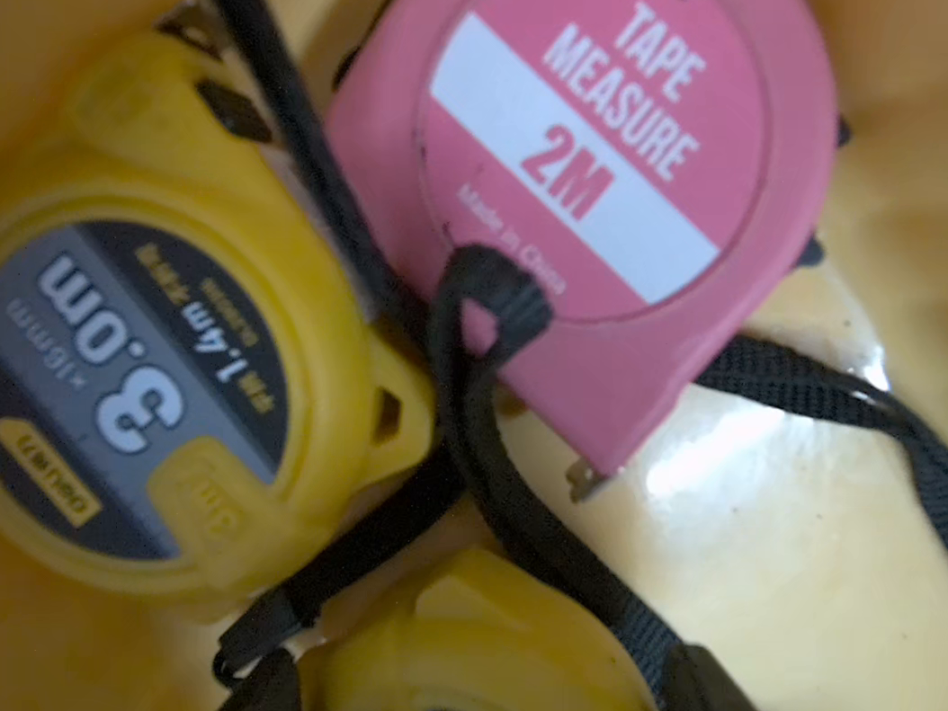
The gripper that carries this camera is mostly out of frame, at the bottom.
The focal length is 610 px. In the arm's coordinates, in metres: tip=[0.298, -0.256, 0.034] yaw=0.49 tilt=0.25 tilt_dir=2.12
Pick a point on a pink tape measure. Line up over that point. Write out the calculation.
Pink tape measure: at (585, 109)
Going straight down, the gripper lands at: (477, 685)
Error right in the image ≈ 0.013 m
Error up in the image ≈ 0.080 m
Image right, in the arm's axes = (cos(yaw), sin(yaw)) = (cos(0.49), sin(0.49)) = (0.882, 0.471)
Image up, in the arm's axes = (-sin(yaw), cos(yaw)) = (-0.471, 0.882)
Move = error right · image right + error up · image up = 0.013 · (0.882, 0.471) + 0.080 · (-0.471, 0.882) = (-0.026, 0.077) m
New position = tip + move = (0.298, -0.256) + (-0.026, 0.077) = (0.272, -0.179) m
Distance to move = √((-0.026)² + 0.077²) = 0.081 m
Lined up to begin with (within 0.02 m)? 0.081 ≥ 0.02, so no
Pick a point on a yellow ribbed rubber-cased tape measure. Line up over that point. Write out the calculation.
Yellow ribbed rubber-cased tape measure: at (171, 394)
Going straight down, the gripper lands at: (477, 685)
Error right in the image ≈ -0.036 m
Error up in the image ≈ 0.050 m
Image right, in the arm's axes = (cos(yaw), sin(yaw)) = (cos(0.49), sin(0.49)) = (0.882, 0.471)
Image up, in the arm's axes = (-sin(yaw), cos(yaw)) = (-0.471, 0.882)
Move = error right · image right + error up · image up = -0.036 · (0.882, 0.471) + 0.050 · (-0.471, 0.882) = (-0.055, 0.027) m
New position = tip + move = (0.298, -0.256) + (-0.055, 0.027) = (0.243, -0.229) m
Distance to move = √((-0.055)² + 0.027²) = 0.061 m
Lined up to begin with (within 0.02 m)? 0.061 ≥ 0.02, so no
